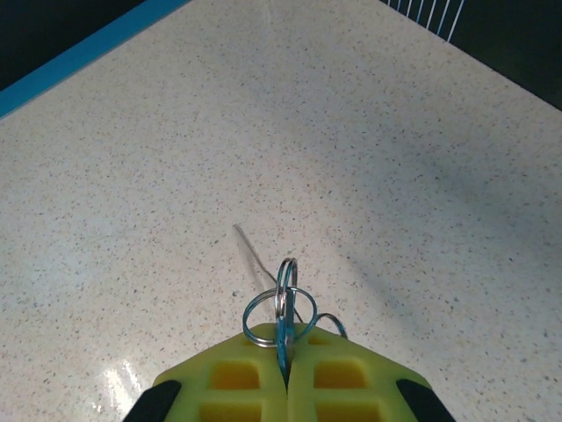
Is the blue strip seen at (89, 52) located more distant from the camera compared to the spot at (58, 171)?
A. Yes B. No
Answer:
A. Yes
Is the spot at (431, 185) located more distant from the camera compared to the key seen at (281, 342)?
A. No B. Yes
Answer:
B. Yes
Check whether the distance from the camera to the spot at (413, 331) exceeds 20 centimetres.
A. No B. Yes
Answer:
B. Yes
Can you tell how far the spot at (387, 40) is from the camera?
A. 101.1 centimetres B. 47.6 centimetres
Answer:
B. 47.6 centimetres
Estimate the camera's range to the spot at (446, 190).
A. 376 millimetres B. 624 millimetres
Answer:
A. 376 millimetres
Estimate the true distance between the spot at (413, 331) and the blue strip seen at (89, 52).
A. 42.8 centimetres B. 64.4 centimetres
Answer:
B. 64.4 centimetres
